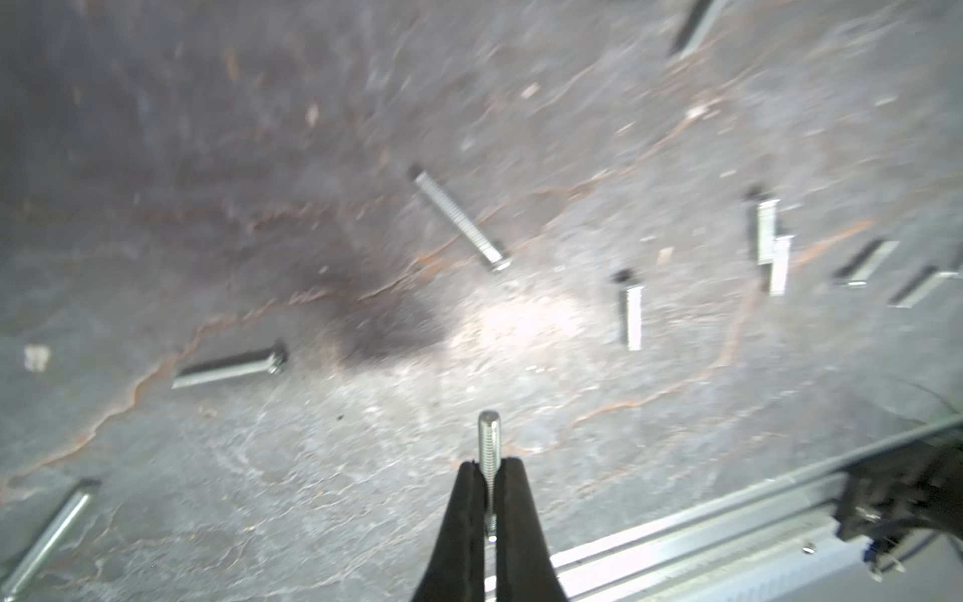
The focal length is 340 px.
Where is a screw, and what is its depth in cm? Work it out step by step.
Position in the image: (429, 186)
Opposite edges: (412, 170), (504, 268)
Apparent span = sqrt((504 - 412)**2 + (268 - 170)**2) = 134 px
True span ~ 4.4 cm
Distance = focal length * true span / apparent span = 340 * 4.4 / 134 = 11.2 cm
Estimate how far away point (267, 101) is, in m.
0.095
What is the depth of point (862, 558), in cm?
29.8
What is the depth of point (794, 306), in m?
0.181
